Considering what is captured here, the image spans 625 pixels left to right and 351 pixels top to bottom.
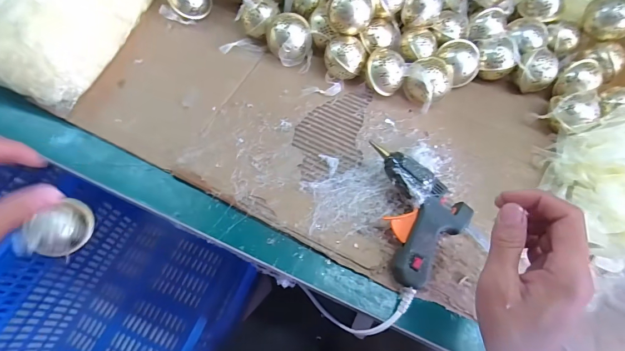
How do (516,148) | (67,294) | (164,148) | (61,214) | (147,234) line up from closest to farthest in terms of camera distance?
(61,214) → (164,148) → (516,148) → (67,294) → (147,234)

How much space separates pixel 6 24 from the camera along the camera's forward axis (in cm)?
38.7

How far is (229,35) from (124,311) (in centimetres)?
89.5

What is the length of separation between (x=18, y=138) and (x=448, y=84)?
56.6 cm

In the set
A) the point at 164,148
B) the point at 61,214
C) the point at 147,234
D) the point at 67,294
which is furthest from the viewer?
the point at 147,234

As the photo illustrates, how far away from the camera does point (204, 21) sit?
0.499 metres

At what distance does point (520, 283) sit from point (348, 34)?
1.126 feet

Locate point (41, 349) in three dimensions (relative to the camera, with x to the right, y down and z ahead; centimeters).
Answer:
(-71.4, 45.8, 87.9)

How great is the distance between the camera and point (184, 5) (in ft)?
1.558

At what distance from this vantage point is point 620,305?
1.130 ft

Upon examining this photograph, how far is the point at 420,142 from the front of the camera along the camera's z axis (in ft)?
1.388

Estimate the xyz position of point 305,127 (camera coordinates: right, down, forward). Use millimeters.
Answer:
(-9, -62, 432)

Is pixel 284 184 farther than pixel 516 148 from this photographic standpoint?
No

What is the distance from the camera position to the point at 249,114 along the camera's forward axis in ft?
1.422

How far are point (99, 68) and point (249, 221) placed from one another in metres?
0.285

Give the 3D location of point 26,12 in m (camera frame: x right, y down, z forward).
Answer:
(-0.335, -0.191, 0.391)

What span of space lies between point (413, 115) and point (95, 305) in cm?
106.5

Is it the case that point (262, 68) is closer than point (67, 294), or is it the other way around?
point (262, 68)

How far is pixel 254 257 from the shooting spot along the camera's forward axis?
0.359 meters

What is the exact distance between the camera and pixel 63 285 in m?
0.879

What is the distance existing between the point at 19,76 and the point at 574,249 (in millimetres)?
576

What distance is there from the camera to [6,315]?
2.442 ft

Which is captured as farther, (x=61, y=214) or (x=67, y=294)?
(x=67, y=294)
